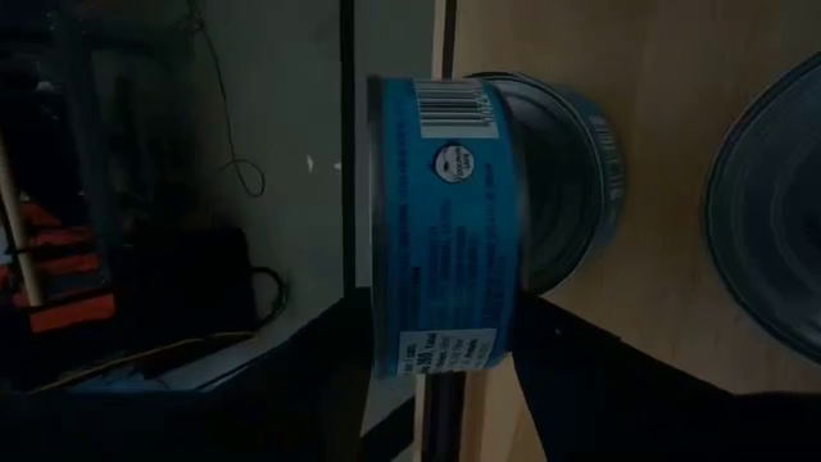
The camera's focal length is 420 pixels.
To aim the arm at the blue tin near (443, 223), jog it 0.3 centimetres left and 2.6 centimetres up.
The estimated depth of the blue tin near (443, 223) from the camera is 9.2 centimetres.
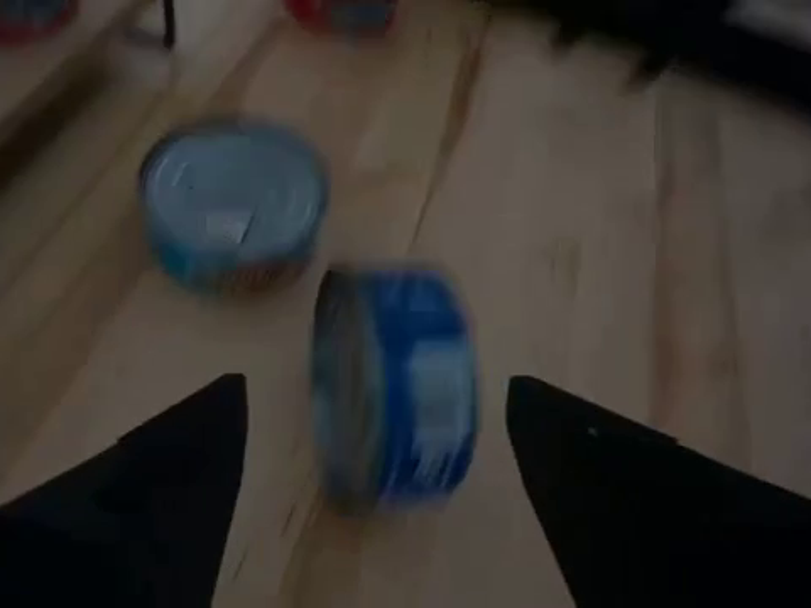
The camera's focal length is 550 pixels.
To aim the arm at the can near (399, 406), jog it 0.8 centimetres right and 2.3 centimetres down.
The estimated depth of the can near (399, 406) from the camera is 15.5 centimetres.
